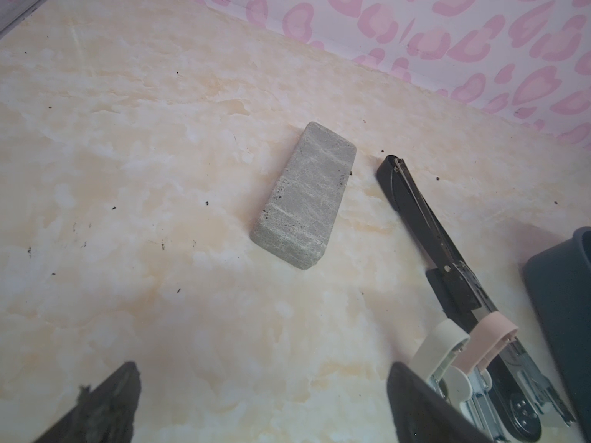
**Question:** Give me the side offset to the grey speckled block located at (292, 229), measured from the fingertips. I need it in inches.
**Answer:** 1.2 inches to the right, more or less.

**Question:** Along the direction of approach, how far does the grey speckled block lie ahead of the tips in inches?
**Answer:** 5.5 inches forward.

